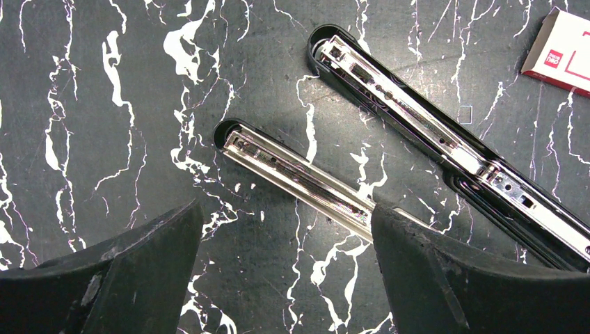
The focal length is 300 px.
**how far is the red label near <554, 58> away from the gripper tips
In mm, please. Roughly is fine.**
around 202 mm

